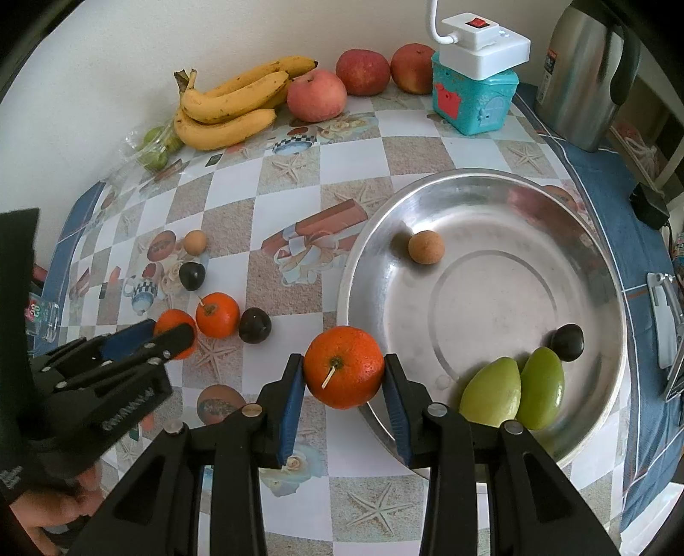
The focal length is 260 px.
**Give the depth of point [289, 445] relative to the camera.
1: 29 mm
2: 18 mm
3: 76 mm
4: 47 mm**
3

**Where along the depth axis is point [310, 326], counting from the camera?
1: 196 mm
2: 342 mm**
1

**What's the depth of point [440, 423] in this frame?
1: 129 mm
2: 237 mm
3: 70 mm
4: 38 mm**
3

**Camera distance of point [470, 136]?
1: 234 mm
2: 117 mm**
1

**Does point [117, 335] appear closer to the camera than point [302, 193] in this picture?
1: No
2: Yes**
2

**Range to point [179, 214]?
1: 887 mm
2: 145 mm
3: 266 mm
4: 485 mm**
3

